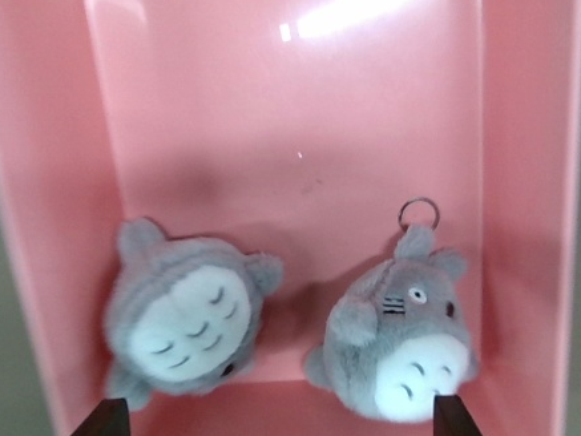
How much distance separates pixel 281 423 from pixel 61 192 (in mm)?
184

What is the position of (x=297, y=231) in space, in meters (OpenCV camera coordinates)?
(0.004, 0.009, 0.314)

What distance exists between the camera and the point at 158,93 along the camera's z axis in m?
0.297

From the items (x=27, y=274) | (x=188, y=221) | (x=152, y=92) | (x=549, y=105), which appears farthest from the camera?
(x=188, y=221)

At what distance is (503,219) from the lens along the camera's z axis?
27.3 centimetres

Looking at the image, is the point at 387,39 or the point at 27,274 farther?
the point at 387,39

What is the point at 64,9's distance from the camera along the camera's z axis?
0.895ft

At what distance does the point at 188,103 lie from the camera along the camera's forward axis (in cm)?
29.7

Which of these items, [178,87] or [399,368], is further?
[178,87]

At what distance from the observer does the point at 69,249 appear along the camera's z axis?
0.890 ft

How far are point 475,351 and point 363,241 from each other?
0.103 meters

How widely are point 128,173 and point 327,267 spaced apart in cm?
13.4

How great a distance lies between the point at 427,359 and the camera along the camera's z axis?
10.24 inches

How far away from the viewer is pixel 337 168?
300 millimetres

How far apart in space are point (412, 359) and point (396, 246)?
73 mm

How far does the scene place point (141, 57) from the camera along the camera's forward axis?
0.292 metres

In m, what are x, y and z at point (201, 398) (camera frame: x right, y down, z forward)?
(-0.059, 0.120, 0.345)

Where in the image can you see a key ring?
[398,343]
